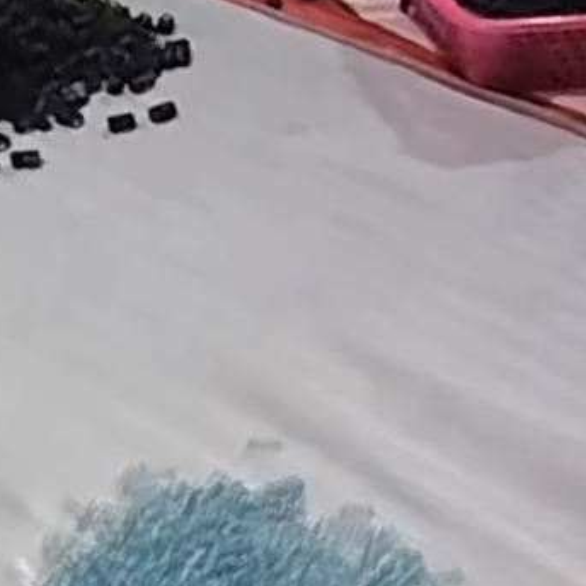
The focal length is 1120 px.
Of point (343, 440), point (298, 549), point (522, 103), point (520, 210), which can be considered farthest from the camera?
point (522, 103)

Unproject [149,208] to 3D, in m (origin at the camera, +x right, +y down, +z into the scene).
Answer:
(-0.091, -0.054, 0.727)

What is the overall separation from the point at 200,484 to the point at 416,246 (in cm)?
23.9

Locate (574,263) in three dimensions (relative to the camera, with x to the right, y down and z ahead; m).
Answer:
(0.178, -0.019, 0.695)

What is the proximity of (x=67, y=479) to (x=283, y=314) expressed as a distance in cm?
17.5

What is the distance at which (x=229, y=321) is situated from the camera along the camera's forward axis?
0.662 m

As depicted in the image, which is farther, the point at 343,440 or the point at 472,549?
the point at 343,440

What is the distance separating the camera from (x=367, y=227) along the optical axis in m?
0.727

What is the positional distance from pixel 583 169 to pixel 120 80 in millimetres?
343

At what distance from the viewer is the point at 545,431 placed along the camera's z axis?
575mm

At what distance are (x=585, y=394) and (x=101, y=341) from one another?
0.268 metres

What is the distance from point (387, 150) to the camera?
79.4 centimetres

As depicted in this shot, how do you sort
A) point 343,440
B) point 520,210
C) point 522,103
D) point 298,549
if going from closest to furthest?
point 298,549 < point 343,440 < point 520,210 < point 522,103

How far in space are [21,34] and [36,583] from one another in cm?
46.0

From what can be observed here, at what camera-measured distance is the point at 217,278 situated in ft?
2.263

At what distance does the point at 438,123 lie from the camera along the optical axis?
2.736 feet

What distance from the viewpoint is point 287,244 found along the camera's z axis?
0.717 m

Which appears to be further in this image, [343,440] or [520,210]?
[520,210]

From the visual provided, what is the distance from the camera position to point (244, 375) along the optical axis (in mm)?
608

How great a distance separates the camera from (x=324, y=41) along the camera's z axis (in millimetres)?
920

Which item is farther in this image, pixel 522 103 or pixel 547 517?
pixel 522 103

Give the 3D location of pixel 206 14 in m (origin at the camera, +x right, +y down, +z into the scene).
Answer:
(-0.071, -0.233, 0.952)

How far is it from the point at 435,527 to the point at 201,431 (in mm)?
128
